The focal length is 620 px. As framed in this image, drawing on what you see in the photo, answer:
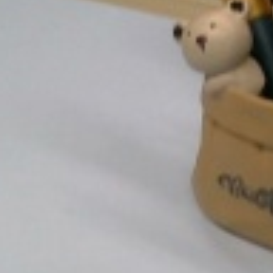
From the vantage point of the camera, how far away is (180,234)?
284 mm

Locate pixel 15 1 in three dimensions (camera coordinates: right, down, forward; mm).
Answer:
(-104, -118, 548)

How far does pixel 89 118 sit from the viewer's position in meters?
0.377

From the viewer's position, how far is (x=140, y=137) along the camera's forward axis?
35.2cm

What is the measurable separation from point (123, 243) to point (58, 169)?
0.073 meters

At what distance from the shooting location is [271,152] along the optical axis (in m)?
0.235

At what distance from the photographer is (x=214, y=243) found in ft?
0.905

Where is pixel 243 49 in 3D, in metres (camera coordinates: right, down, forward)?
(0.041, -0.033, 0.233)

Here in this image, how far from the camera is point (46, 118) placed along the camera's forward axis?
384 mm

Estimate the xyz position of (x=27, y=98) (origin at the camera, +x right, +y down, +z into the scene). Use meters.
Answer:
(-0.070, -0.025, 0.407)

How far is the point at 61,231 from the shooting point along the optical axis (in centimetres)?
29.9

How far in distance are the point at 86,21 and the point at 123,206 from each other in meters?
0.229

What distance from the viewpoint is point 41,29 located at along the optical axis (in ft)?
1.617

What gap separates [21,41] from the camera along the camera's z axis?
1.580 feet
